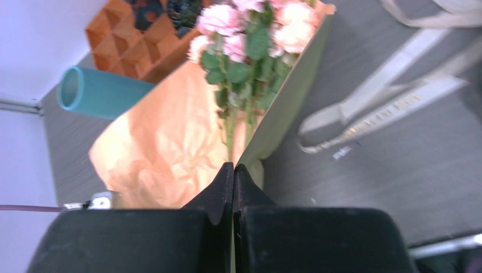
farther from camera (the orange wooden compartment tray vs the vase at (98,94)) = orange wooden compartment tray
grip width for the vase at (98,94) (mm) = 76
